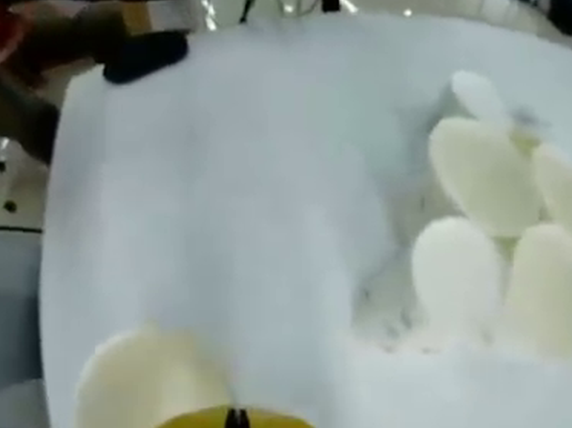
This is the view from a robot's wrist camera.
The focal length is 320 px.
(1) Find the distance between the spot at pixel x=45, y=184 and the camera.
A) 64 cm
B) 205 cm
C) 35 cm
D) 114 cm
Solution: D) 114 cm
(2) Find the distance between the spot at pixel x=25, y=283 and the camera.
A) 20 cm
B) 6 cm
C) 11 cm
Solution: A) 20 cm
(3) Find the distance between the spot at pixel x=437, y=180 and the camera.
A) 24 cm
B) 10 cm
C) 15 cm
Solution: C) 15 cm
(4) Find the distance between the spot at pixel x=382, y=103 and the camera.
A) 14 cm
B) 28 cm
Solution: B) 28 cm
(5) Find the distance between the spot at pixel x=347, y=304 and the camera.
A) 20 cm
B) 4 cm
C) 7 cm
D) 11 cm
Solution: A) 20 cm
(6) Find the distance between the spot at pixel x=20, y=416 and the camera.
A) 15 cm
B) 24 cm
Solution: A) 15 cm
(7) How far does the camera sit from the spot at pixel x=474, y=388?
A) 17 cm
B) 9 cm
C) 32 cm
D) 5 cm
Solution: A) 17 cm
